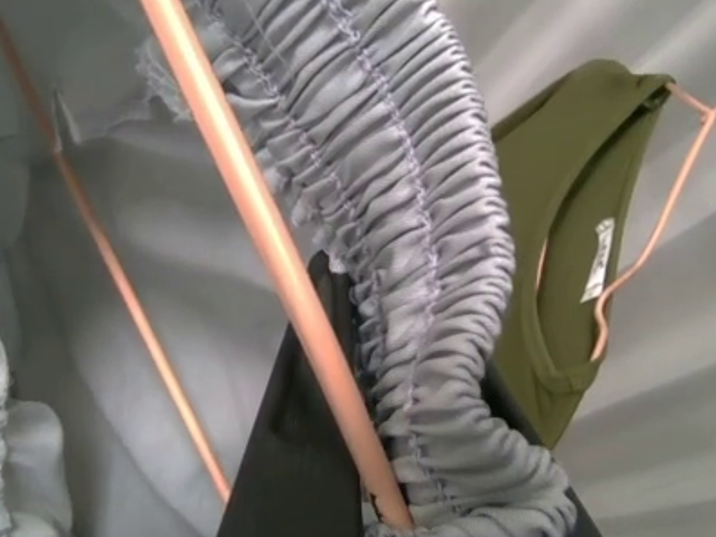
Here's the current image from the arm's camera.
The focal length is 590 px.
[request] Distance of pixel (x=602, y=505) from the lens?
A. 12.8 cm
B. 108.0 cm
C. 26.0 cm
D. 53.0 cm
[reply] B
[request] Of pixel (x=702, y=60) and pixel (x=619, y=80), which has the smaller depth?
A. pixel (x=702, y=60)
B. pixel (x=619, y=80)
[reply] B
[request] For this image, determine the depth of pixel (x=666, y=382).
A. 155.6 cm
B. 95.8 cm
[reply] B
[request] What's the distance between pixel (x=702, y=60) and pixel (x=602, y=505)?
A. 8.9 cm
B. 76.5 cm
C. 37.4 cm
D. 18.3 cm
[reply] B
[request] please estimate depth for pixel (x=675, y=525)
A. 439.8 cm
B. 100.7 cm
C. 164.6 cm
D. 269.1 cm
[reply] B
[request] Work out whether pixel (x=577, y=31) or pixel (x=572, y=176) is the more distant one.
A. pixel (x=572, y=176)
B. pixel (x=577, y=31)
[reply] B
